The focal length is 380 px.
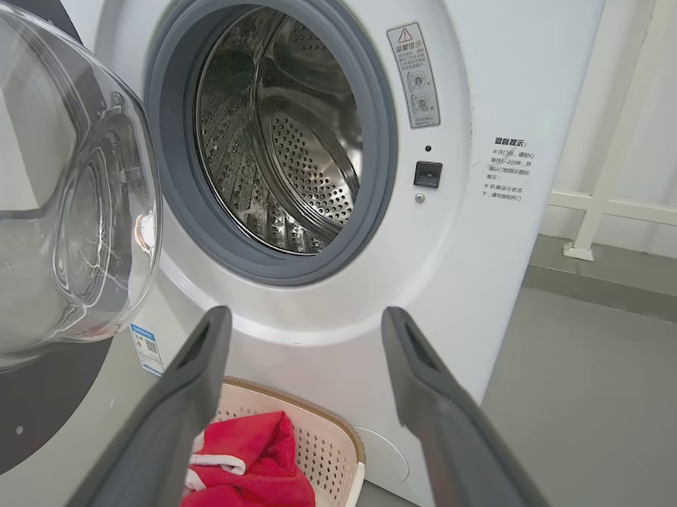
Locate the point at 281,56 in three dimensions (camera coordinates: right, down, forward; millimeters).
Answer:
(-115, -382, 763)

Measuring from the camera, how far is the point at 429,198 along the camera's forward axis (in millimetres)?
372

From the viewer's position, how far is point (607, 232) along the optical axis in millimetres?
1241

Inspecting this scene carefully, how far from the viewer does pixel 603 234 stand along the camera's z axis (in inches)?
49.16

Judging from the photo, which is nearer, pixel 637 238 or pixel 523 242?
pixel 523 242

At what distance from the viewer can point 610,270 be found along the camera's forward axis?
1105 millimetres

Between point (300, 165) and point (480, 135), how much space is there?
0.564 meters

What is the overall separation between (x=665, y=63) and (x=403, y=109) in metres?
1.081

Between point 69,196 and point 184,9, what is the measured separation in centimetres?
26.5

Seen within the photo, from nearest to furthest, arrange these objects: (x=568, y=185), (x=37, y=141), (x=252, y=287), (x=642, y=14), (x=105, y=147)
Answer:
(x=37, y=141), (x=105, y=147), (x=252, y=287), (x=642, y=14), (x=568, y=185)

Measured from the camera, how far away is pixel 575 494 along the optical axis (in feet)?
1.890

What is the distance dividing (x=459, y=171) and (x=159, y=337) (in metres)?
0.556

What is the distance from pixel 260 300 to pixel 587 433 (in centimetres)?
62.8

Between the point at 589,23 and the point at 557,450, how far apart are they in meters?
0.647

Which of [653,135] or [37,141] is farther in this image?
[653,135]

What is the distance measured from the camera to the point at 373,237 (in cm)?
41.3

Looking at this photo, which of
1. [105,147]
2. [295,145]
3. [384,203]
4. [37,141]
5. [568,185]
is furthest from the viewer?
[568,185]

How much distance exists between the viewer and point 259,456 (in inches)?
18.84

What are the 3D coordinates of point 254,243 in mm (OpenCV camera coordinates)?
(-133, -16, 581)

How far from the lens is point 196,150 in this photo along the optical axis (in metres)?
0.565

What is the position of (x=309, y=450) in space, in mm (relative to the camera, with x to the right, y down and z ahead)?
(-43, 293, 535)

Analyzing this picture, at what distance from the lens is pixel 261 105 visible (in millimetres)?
820
